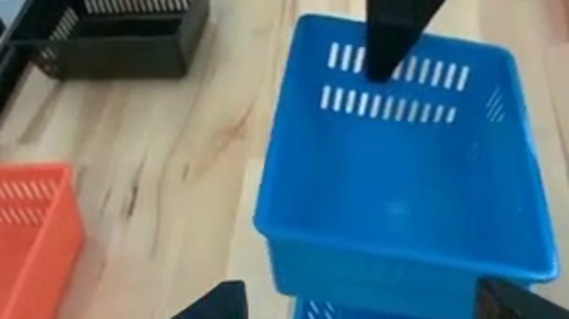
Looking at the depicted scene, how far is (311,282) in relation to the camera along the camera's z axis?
0.238 metres

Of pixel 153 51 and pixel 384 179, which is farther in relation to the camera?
pixel 153 51

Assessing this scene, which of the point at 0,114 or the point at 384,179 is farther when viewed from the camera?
the point at 0,114

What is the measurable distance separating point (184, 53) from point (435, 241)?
11.33 inches

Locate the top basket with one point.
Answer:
(407, 163)

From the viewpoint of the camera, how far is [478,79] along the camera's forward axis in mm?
339

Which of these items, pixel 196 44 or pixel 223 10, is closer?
pixel 196 44

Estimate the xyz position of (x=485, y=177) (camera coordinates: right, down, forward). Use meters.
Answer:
(0.102, 0.009, 0.318)

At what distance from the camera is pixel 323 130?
348mm

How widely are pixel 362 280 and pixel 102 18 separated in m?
0.463

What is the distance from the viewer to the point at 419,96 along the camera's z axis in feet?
1.144

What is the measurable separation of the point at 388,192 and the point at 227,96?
0.223 meters

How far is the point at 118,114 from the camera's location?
0.525 metres

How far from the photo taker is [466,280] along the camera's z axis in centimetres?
22.8

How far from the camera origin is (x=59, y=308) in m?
0.408

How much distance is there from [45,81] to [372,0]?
1.188 feet

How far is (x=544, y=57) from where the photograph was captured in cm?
48.4

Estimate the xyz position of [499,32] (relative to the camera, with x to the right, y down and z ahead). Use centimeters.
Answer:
(17.3, -10.2, 51.1)
